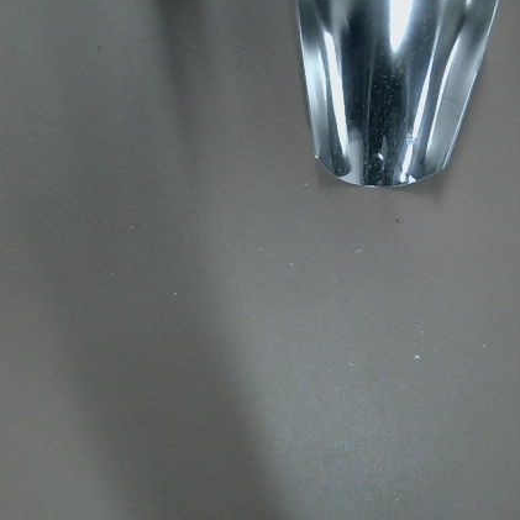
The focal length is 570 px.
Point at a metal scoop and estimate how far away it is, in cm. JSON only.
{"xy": [395, 68], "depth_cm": 28.9}
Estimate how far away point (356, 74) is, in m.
0.288
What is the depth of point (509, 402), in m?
0.334
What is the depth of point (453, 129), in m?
0.295
